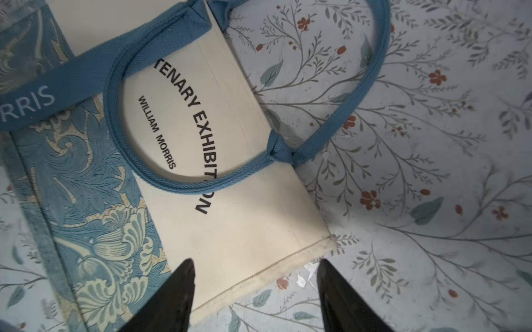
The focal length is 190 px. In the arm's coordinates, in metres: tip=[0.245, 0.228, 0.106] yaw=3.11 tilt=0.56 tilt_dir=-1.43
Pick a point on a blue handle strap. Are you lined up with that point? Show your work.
Blue handle strap: pixel (100, 68)
Spot straight below the gripper: (268, 228)
Gap right in the picture: about -0.169 m
Gap up in the picture: about 0.146 m
Picture right, in the arm's axes = (cos(yaw), sin(yaw)) = (cos(3.11), sin(3.11)) = (-1.000, 0.032)
Picture up, in the arm's axes = (-sin(yaw), cos(yaw)) = (-0.032, -1.000)
Move = gap right * picture right + gap up * picture up = -0.169 * (-1.000, 0.032) + 0.146 * (-0.032, -1.000) = (0.164, -0.151) m
New position = tip + move = (0.245, 0.228) + (0.164, -0.151) = (0.409, 0.077) m
Length of the move = sqrt(0.164^2 + (-0.151)^2) = 0.223 m
Lined up (within 0.02 m)? 0.223 >= 0.02, so no
